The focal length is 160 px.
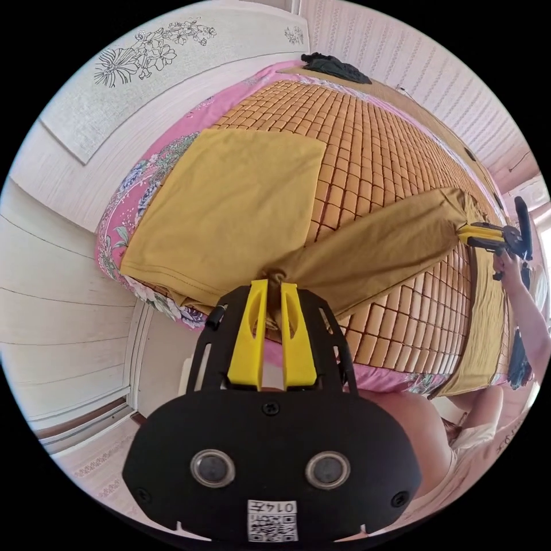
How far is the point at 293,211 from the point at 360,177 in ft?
0.453

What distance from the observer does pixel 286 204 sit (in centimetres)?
17.1

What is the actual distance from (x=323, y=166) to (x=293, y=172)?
60 mm

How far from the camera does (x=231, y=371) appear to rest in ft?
0.202

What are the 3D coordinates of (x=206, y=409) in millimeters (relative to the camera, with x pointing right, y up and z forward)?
(-25, -45, 43)

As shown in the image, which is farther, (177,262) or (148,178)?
(148,178)

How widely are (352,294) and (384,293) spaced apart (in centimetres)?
4.5

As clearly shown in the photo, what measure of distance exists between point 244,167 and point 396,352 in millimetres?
304

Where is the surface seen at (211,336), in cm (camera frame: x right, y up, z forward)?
(-3.4, -2.8, 7.5)

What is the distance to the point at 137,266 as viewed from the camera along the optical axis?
0.477 feet

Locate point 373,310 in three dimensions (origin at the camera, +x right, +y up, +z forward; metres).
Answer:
(0.112, -0.035, 0.167)

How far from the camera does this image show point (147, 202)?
186 millimetres

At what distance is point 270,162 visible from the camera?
7.06 inches

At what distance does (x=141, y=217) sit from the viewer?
0.179m

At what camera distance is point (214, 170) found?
0.572ft

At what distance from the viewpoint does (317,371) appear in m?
0.063

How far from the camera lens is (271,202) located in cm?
17.1

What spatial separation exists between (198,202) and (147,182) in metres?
0.161

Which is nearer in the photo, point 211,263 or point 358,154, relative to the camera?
point 211,263

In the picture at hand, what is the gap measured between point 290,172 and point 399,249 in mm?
174

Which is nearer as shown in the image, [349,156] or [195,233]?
[195,233]
